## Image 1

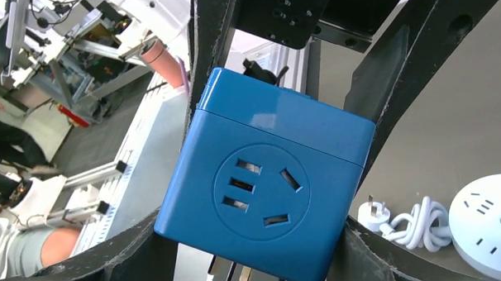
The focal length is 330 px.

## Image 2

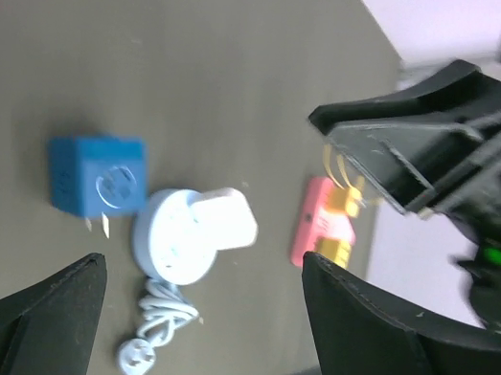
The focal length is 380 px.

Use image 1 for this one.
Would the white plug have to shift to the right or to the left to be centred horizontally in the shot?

left

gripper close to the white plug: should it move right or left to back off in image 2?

right

